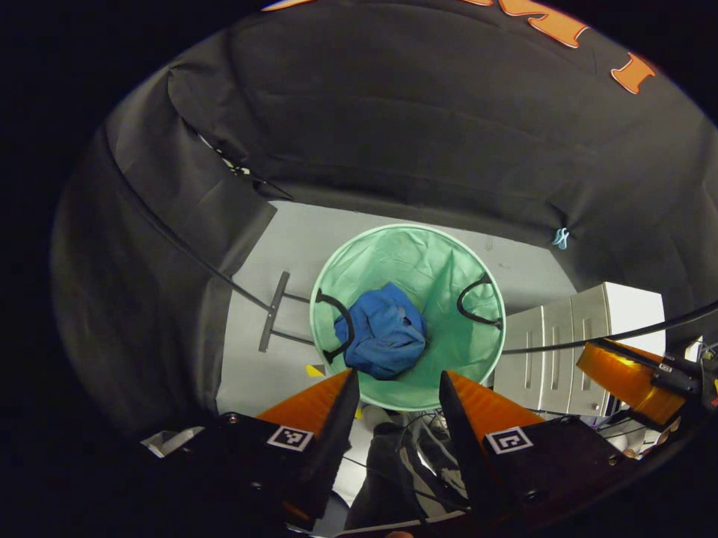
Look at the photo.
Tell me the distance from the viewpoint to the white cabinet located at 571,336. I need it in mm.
~397 mm
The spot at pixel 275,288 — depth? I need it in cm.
~84.0 cm
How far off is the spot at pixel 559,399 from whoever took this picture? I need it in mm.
~354 mm
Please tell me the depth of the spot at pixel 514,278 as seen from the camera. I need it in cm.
~93.2 cm
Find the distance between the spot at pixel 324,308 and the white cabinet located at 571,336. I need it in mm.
~590 mm
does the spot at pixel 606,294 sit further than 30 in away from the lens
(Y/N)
N
